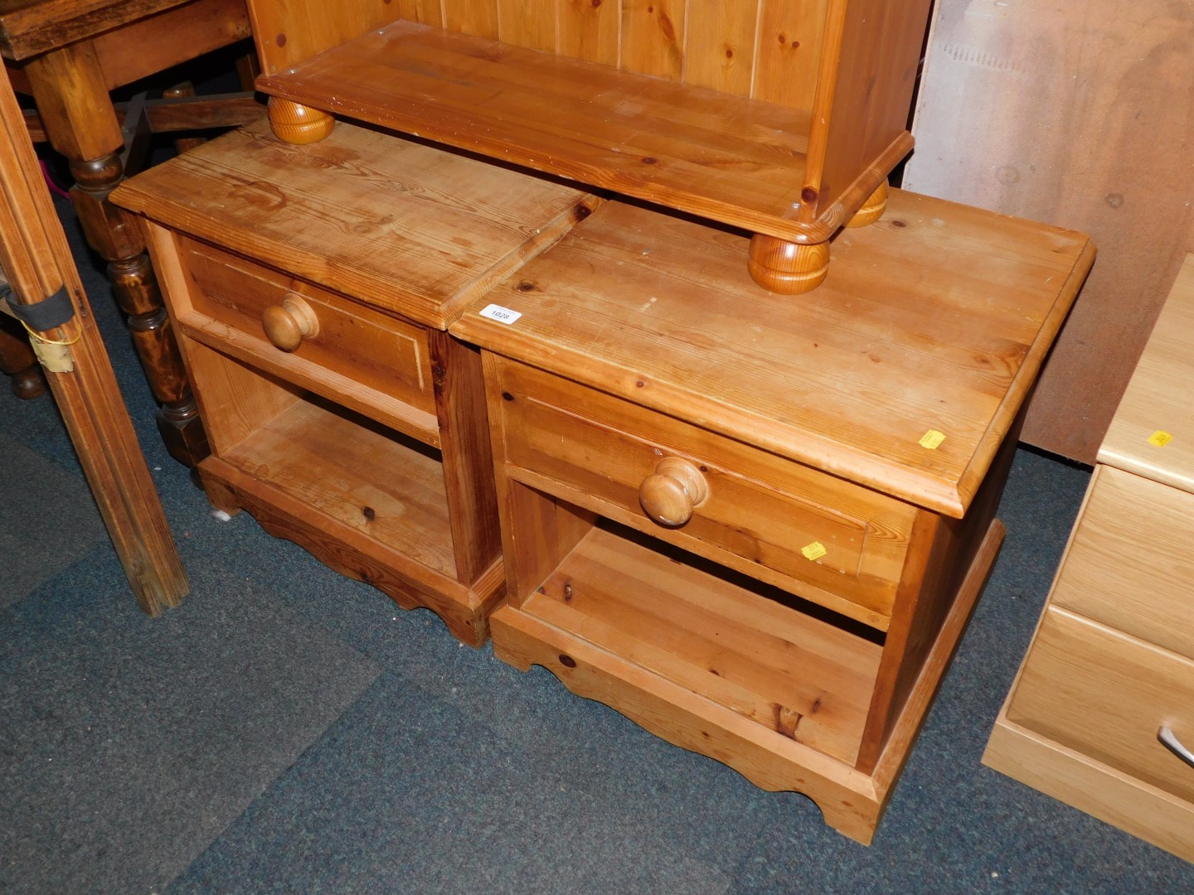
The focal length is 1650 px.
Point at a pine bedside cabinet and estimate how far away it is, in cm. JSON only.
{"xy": [762, 477], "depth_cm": 151.2}
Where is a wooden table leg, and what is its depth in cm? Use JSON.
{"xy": [114, 230], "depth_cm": 188.0}
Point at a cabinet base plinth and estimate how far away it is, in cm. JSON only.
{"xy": [737, 731], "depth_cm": 173.2}
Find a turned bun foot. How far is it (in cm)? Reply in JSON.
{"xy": [787, 263], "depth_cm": 157.2}
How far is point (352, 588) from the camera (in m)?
2.025
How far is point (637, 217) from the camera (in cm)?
172.0
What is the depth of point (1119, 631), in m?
1.607
